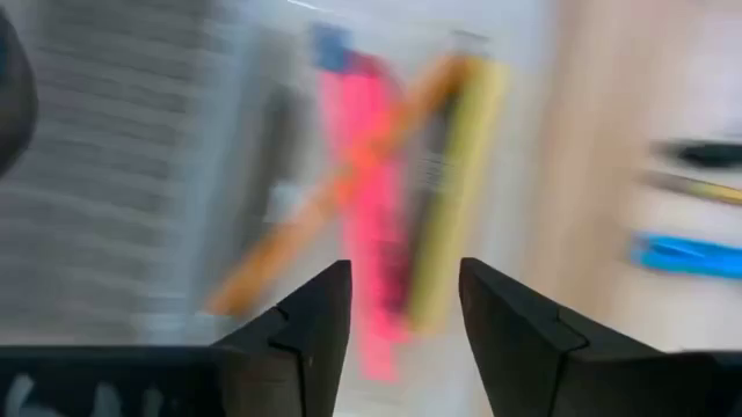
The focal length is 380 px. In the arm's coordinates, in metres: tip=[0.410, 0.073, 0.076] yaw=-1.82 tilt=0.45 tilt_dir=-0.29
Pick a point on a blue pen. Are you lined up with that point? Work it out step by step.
Blue pen: at (670, 254)
Where the gripper would land: (393, 267)
Offset right in the image ≈ 0.133 m
Offset up in the image ≈ 0.005 m
Image right, in the arm's axes = (cos(yaw), sin(yaw)) = (cos(-1.82), sin(-1.82)) = (-0.247, -0.969)
Image up, in the arm's axes = (-sin(yaw), cos(yaw)) = (0.969, -0.247)
Move = offset right × image right + offset up × image up = 0.133 × (-0.247, -0.969) + 0.005 × (0.969, -0.247) = (-0.028, -0.130) m
New position = tip + move = (0.410, 0.073) + (-0.028, -0.130) = (0.382, -0.057) m
Length of the move = √((-0.028)² + (-0.130)²) = 0.133 m
Lined up (within 0.02 m)? 0.133 ≥ 0.02, so no
